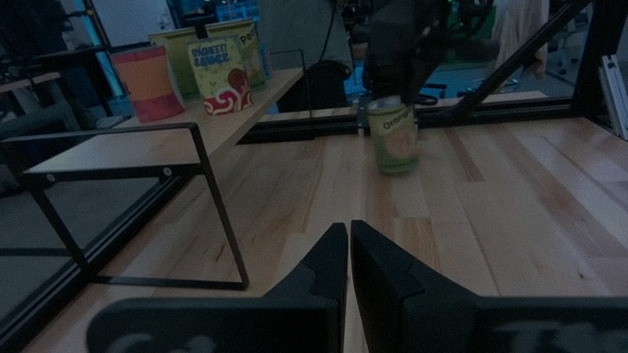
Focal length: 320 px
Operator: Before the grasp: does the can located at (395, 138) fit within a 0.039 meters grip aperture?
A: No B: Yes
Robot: A
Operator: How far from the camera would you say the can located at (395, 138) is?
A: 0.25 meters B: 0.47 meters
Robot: B
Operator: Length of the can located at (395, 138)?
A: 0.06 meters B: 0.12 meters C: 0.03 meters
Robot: B
